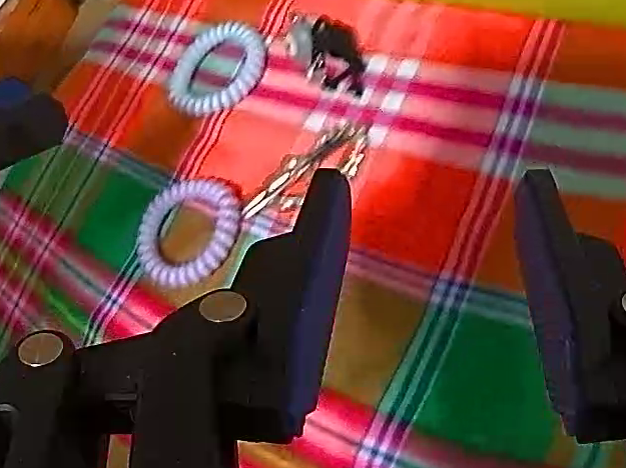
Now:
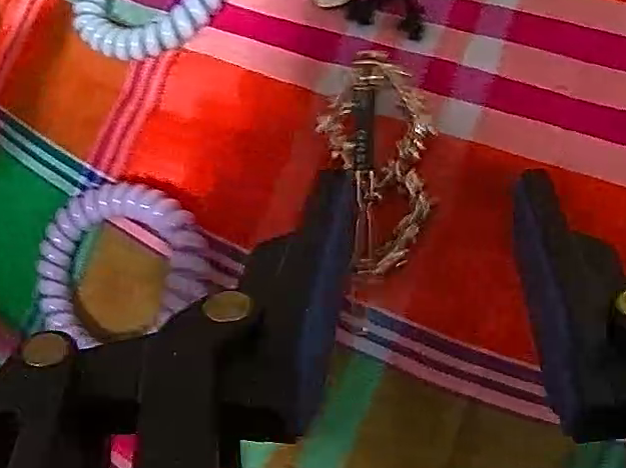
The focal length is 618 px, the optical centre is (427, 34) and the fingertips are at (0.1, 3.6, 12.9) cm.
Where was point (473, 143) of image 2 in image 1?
[383, 149]
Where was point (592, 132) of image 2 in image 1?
[446, 140]
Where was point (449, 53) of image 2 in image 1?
[374, 103]
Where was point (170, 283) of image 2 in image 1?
[217, 237]
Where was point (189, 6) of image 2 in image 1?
[238, 84]
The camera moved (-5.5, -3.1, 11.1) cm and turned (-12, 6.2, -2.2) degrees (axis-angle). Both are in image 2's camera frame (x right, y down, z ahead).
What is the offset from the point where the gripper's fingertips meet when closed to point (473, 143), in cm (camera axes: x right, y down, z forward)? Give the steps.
Same point in image 1: (383, 149)
Lens distortion: small
With the camera's turn undone = (383, 149) rotated by (12, -6.2, 2.2) degrees = (314, 16)
Disparity in x = 314 - 473 = -159 px
Pixels from centre = 314 - 427 = -113 px
Depth = (focal length * move right - pixels from centre * move ahead) / disparity = (618 * (-5.5) - (-113) * 11.1) / (-159) = (-3399 - (-1254.3)) / (-159) = -2144.7 / (-159) = 13.5 cm
Right of the camera = (x - centre x) * depth / focal length = (473 - 427) * 13.5 / 618 = 1.0 cm
Down from the camera = (y - centre y) * depth / focal length = (143 - 34) * 13.5 / 618 = 2.4 cm
Offset = (right, down, depth) - fingertips = (1.0, 2.4, 13.5) - (0.1, 3.6, 12.9) = (0.9, -1.2, 0.6) cm
Would closing now pinch that exact spot? maybe
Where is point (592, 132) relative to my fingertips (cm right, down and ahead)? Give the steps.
Same point in image 1: (446, 140)
Lens distortion: small
With the camera's turn undone = (446, 140) rotated by (12, -6.2, 2.2) degrees = (377, 9)
Disparity in x = 377 - 592 = -215 px
Pixels from centre = 377 - 427 = -50 px
Depth = (focal length * move right - pixels from centre * move ahead) / disparity = (618 * (-5.5) - (-50) * 11.1) / (-215) = (-3399 - (-555)) / (-215) = -2844 / (-215) = 13.2 cm
Right of the camera = (x - centre x) * depth / focal length = (592 - 427) * 13.2 / 618 = 3.5 cm
Down from the camera = (y - centre y) * depth / focal length = (132 - 34) * 13.2 / 618 = 2.1 cm
Offset = (right, down, depth) - fingertips = (3.5, 2.1, 13.2) - (0.1, 3.6, 12.9) = (3.4, -1.5, 0.3) cm
Would closing now pinch that exact spot? maybe
